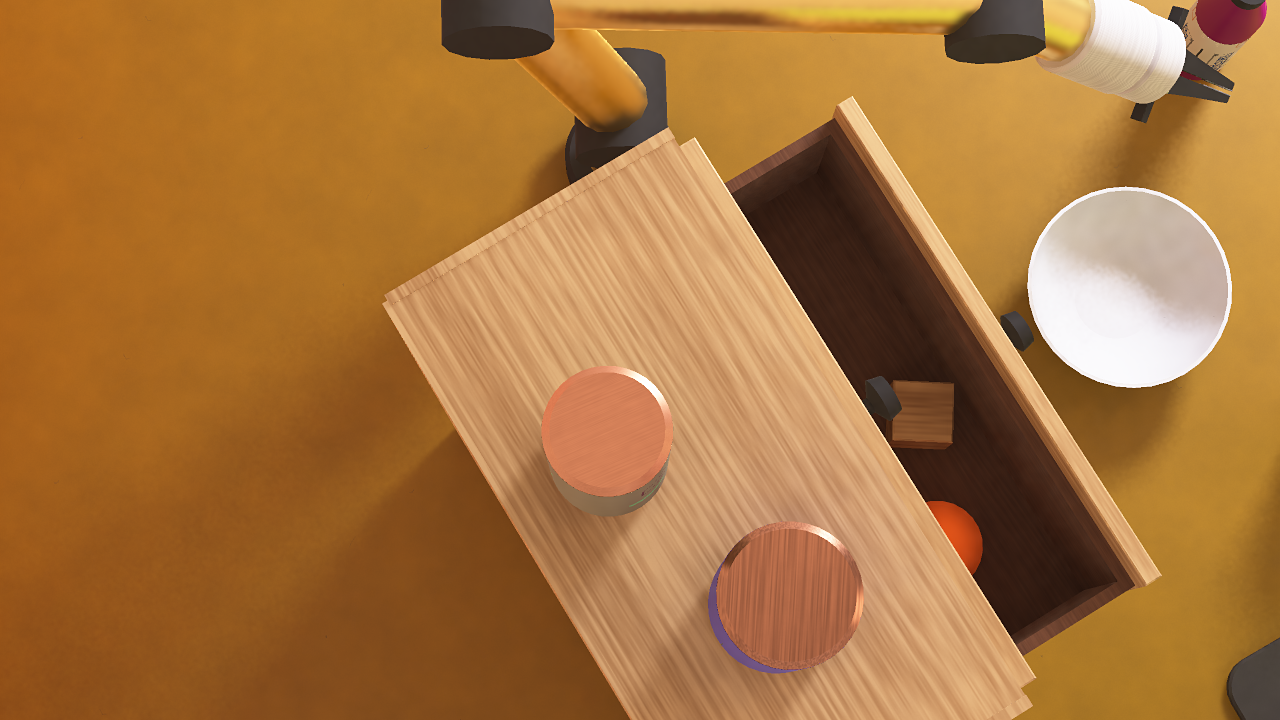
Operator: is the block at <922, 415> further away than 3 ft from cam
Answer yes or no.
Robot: yes
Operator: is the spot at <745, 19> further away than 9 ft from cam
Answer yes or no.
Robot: no
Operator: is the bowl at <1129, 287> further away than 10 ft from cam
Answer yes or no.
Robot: no
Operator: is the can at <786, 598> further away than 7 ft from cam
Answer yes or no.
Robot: no
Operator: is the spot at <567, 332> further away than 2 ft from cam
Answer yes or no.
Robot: yes
